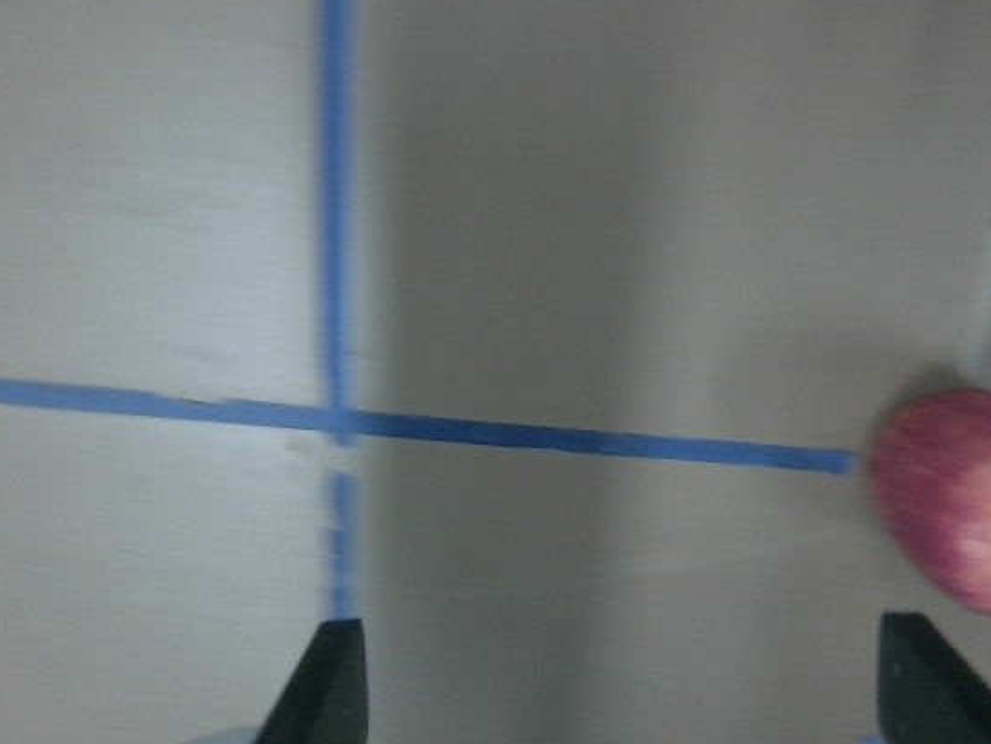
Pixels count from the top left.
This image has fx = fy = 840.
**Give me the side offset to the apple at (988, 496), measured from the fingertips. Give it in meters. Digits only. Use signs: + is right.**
0.133

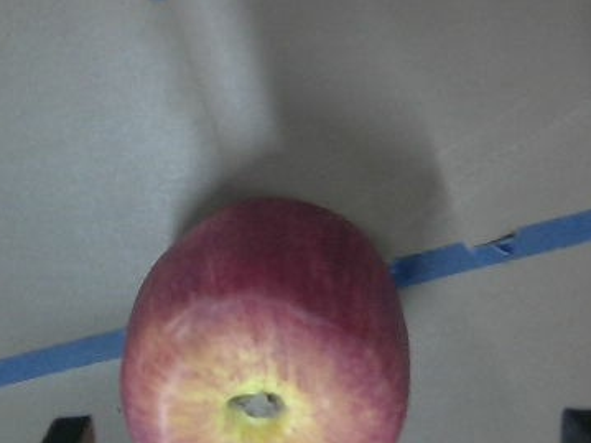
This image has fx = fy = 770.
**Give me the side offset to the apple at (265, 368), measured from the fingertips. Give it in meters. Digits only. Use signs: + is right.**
-0.012

